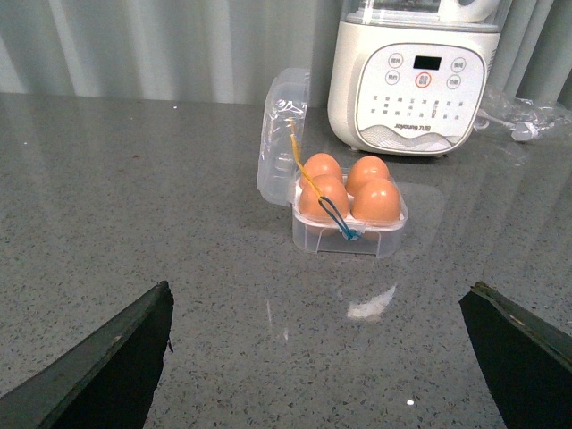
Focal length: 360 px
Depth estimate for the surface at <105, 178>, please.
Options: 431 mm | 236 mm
431 mm
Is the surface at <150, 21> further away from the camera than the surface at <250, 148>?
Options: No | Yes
Yes
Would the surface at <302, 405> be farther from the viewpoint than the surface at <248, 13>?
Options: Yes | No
No
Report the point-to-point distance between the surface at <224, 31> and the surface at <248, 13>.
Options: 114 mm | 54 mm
54 mm
